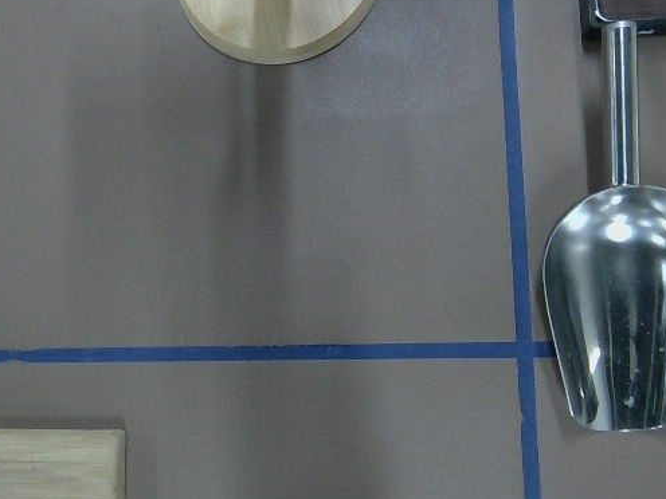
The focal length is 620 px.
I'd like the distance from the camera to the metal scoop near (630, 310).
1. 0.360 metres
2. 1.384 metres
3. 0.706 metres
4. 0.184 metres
1.
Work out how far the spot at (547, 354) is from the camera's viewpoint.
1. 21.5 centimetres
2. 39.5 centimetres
2.
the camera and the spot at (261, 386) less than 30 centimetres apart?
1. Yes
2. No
2.
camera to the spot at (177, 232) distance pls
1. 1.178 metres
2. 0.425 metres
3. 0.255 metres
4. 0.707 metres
2.
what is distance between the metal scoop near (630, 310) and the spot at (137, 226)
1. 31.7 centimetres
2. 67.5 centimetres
1.
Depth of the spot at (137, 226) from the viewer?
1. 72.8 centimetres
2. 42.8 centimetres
2.
